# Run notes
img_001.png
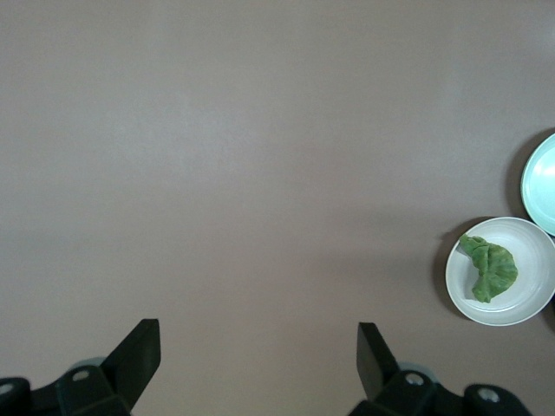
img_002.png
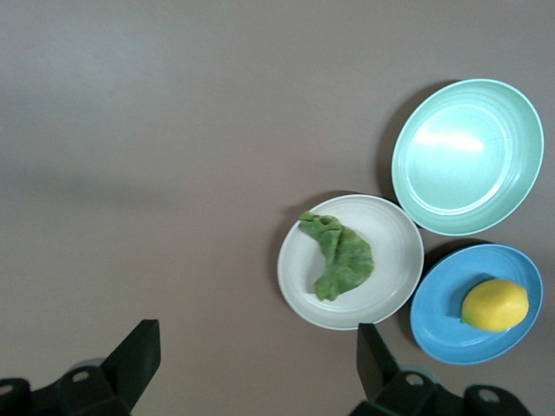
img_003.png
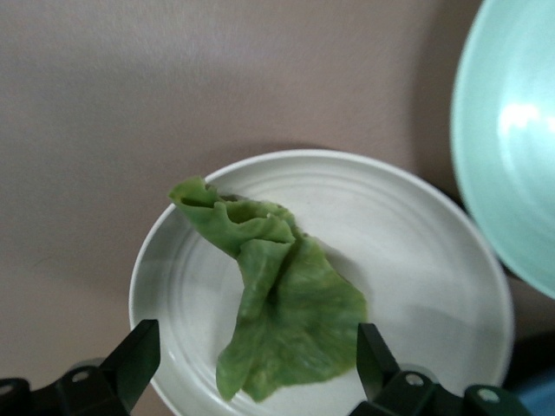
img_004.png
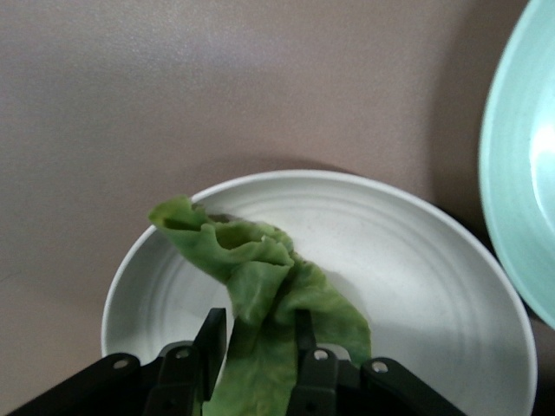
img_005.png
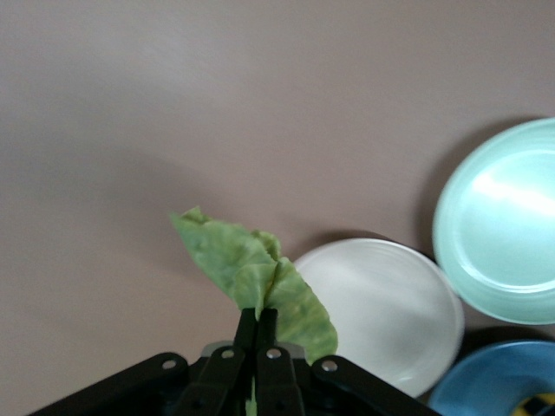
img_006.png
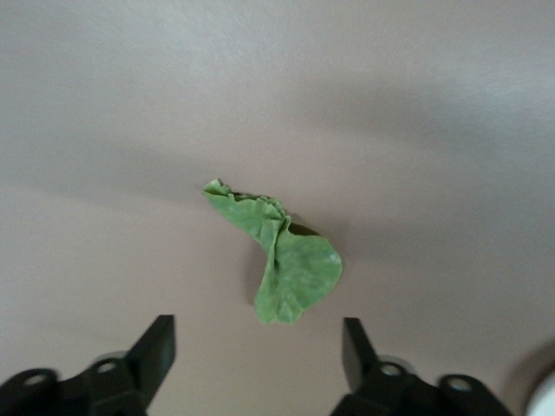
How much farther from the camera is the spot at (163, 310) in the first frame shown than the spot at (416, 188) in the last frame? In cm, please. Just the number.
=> 37.5
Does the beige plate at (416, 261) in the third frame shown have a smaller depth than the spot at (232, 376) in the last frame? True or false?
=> True.
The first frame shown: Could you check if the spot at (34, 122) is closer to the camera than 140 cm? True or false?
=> True.
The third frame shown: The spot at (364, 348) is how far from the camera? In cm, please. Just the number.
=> 13.5
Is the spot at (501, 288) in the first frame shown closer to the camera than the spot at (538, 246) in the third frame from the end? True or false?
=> False.
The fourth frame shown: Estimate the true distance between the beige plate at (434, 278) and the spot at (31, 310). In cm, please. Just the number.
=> 22.3
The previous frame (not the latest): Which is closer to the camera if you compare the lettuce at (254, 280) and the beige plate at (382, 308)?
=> lettuce
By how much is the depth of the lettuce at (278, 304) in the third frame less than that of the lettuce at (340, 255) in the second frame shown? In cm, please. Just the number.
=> 27.2
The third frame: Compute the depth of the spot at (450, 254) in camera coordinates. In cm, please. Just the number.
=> 15.8
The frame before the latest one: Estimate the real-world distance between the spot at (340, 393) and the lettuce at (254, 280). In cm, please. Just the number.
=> 6.5
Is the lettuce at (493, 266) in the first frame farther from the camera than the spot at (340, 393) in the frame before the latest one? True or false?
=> True.
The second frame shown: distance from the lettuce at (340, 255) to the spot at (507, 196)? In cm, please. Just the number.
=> 23.8
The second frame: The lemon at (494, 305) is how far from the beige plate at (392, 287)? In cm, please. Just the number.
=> 13.4
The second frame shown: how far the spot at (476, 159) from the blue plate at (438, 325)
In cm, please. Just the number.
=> 24.9
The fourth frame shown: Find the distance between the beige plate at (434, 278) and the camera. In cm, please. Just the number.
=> 14.5
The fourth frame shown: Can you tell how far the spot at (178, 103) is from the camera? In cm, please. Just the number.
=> 15.5
